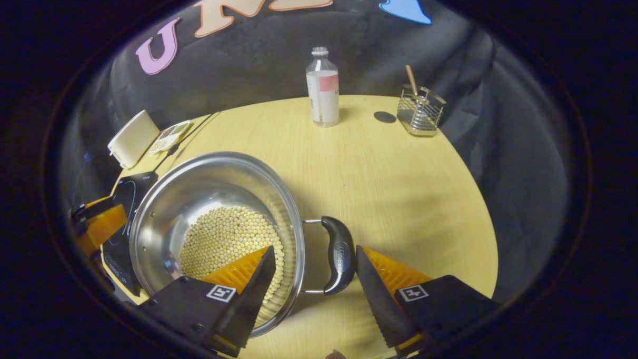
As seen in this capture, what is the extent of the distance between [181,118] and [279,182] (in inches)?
24.86

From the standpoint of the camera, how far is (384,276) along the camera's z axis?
86mm

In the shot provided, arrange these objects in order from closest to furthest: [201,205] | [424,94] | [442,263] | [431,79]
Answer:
[442,263] → [201,205] → [424,94] → [431,79]

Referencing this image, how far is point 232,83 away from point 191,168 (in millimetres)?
372

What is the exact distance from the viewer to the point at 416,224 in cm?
20.4

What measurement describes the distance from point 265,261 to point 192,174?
198mm

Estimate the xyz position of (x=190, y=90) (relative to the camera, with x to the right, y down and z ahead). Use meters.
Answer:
(-0.431, -0.342, 0.365)

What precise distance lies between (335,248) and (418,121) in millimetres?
316

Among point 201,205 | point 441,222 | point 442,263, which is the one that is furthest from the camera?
point 201,205

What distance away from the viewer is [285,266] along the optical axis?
17.2cm

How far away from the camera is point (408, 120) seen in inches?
12.14

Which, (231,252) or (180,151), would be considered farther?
(180,151)

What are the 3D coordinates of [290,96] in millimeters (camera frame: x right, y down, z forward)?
(-88, -293, 463)

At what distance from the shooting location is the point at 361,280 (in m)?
0.110

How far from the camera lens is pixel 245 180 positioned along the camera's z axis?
0.685 ft

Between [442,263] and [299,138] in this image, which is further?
[299,138]

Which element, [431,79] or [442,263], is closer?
[442,263]

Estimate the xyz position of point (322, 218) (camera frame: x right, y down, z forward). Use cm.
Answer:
(0.3, 4.1, 15.1)

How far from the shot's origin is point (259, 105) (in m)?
0.464

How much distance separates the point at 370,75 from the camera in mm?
384

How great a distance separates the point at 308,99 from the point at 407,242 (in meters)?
0.476

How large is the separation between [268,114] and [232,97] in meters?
0.176

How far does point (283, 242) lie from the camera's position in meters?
0.189
